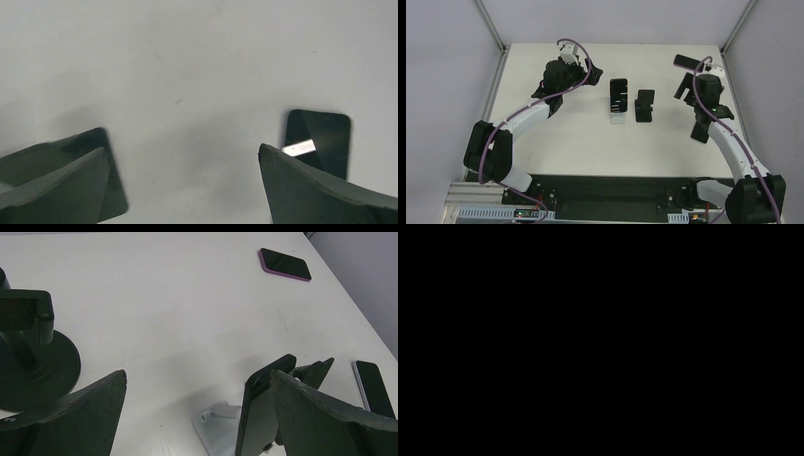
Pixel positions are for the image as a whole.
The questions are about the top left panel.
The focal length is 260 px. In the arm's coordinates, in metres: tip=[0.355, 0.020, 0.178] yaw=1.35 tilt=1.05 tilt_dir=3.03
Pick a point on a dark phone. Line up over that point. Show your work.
Dark phone: at (318, 138)
Going straight down, the gripper lands at: (211, 157)
Gap right in the image ≈ 0.123 m
Gap up in the image ≈ 0.020 m
Image right, in the arm's axes = (cos(yaw), sin(yaw)) = (cos(1.35), sin(1.35)) = (0.219, 0.976)
Image up, in the arm's axes = (-sin(yaw), cos(yaw)) = (-0.976, 0.219)
Move = gap right × image right + gap up × image up = 0.123 × (0.219, 0.976) + 0.020 × (-0.976, 0.219) = (0.007, 0.124) m
Goal = tip + move = (0.355, 0.020) + (0.007, 0.124) = (0.362, 0.144) m
Length of the move = √(0.007² + 0.124²) = 0.124 m
Lined up before moving (within 0.02 m)? 0.124 ≥ 0.02, so no
